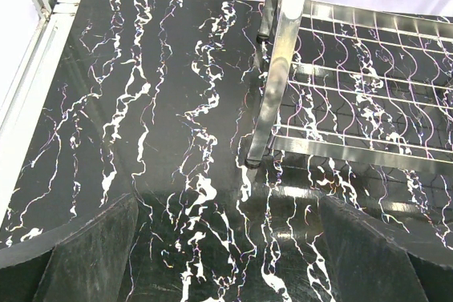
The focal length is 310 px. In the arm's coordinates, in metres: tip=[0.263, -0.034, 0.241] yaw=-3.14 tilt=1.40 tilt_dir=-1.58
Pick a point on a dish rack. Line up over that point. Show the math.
Dish rack: pixel (277, 64)
Spot straight below the gripper: (212, 284)
Offset right in the image ≈ 0.047 m
Offset up in the image ≈ 0.172 m
Image right, in the arm's axes = (cos(yaw), sin(yaw)) = (cos(-3.14), sin(-3.14)) = (-1.000, -0.002)
Image up, in the arm's axes = (-sin(yaw), cos(yaw)) = (0.002, -1.000)
Move = offset right × image right + offset up × image up = 0.047 × (-1.000, -0.002) + 0.172 × (0.002, -1.000) = (-0.047, -0.172) m
New position = tip + move = (0.263, -0.034) + (-0.047, -0.172) = (0.216, -0.206) m
Distance to move = √((-0.047)² + (-0.172)²) = 0.178 m
Lined up already (within 0.02 m)? 0.178 ≥ 0.02, so no
